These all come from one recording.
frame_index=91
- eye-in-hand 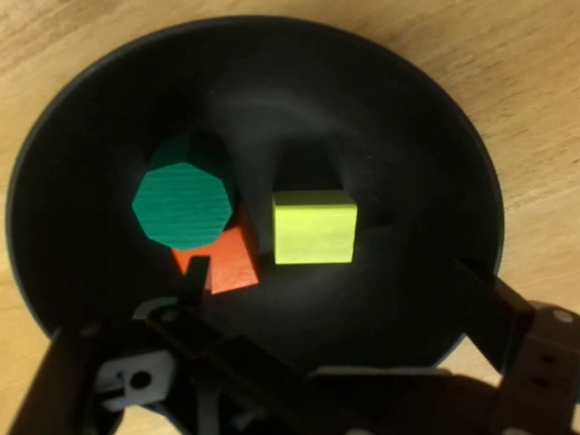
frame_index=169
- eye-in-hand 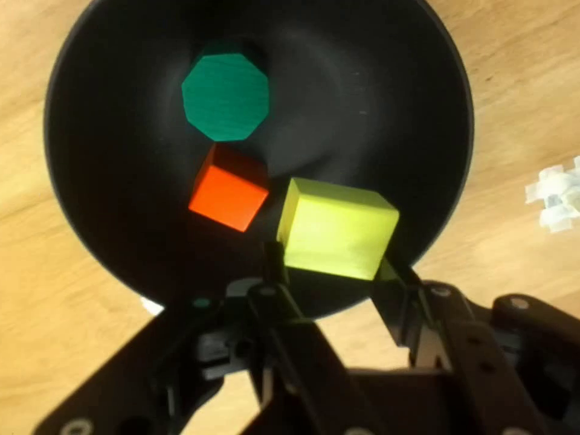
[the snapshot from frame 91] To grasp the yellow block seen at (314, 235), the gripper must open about 3.5cm.
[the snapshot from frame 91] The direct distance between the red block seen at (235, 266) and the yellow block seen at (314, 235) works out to 3.7cm.
